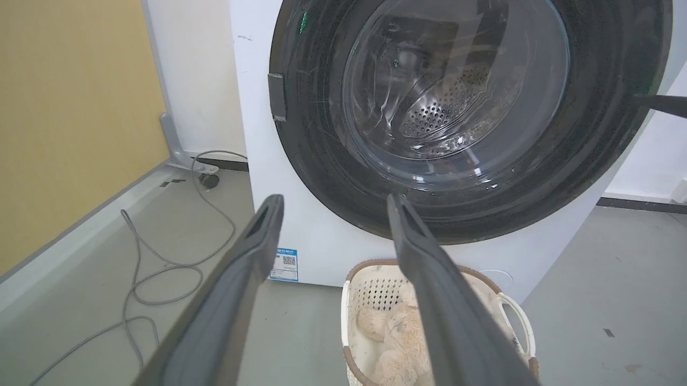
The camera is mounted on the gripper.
point column 93, row 277 camera range (centimetres)	68.6
point column 529, row 96 camera distance (centimetres)	40.1
estimated depth of point column 221, row 36 (centimetres)	86.6
depth separation point column 606, row 156 to point column 197, row 14 (centimetres)	47.3
